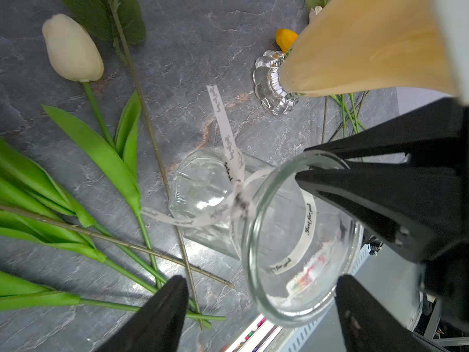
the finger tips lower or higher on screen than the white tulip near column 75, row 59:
lower
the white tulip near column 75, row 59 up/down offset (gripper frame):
0.093 m up
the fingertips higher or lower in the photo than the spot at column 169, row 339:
higher
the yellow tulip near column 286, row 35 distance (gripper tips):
0.321 m
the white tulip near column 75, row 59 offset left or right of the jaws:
0.149 m to the left
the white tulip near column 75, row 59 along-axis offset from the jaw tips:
0.121 m
